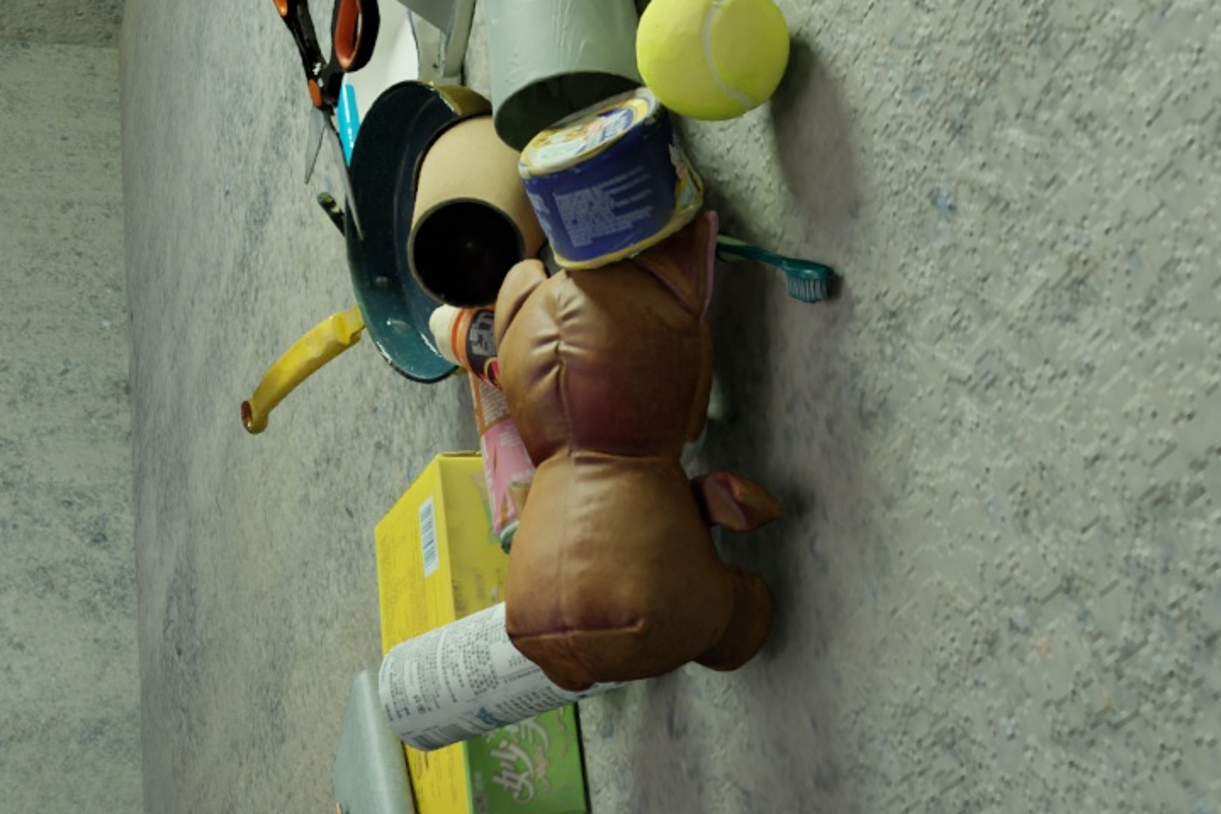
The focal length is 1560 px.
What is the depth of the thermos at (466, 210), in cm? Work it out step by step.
Edge pixels: (475, 117), (475, 306)
Physical size across the view ≈ 10.4 cm
Apparent size = 306 − 117 = 189 px
Distance = focal length × physical size ÷ apparent size = 1560 × 10.4 ÷ 189 = 85.8 cm
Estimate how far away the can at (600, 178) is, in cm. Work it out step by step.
Edge pixels: (536, 216), (684, 148)
Physical size across the view ≈ 7.5 cm
Apparent size = √((684 − 536)² + (216 − 148)²) = 163 px
Distance = focal length × physical size ÷ apparent size = 1560 × 7.5 ÷ 163 = 71.8 cm
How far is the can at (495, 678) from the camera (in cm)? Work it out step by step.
Edge pixels: (424, 750), (617, 684)
Physical size across the view ≈ 10.3 cm
Apparent size = √((617 − 424)² + (750 − 684)²) = 204 px
Distance = focal length × physical size ÷ apparent size = 1560 × 10.3 ÷ 204 = 78.8 cm
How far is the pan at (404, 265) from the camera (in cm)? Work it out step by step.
Edge pixels: (409, 80), (259, 432)
Physical size across the view ≈ 26.2 cm
Apparent size = √((409 − 259)² + (432 − 80)²) = 383 px
Distance = focal length × physical size ÷ apparent size = 1560 × 26.2 ÷ 383 = 106.7 cm
